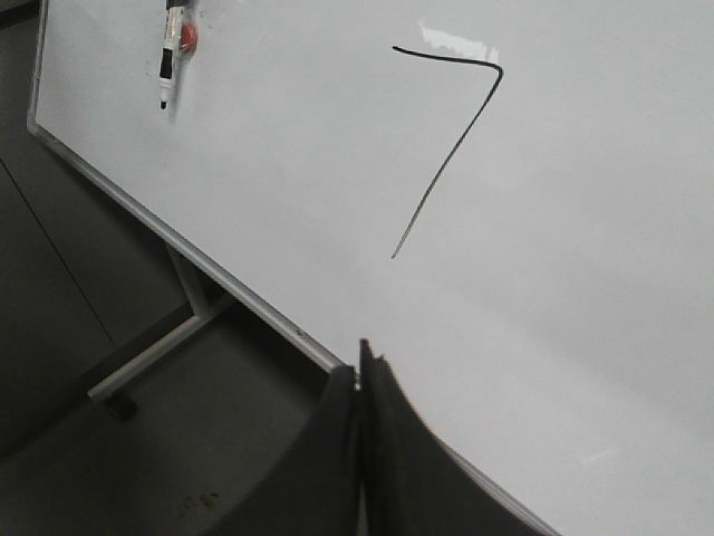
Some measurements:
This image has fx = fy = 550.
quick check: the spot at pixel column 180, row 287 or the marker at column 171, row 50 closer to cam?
marker at column 171, row 50

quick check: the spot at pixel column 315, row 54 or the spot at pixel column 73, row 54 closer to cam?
spot at pixel column 315, row 54

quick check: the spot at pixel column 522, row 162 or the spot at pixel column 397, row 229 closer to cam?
spot at pixel column 522, row 162

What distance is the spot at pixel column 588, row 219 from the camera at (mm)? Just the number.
342

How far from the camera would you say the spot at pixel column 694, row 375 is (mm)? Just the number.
316

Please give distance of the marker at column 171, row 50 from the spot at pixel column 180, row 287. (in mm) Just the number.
779

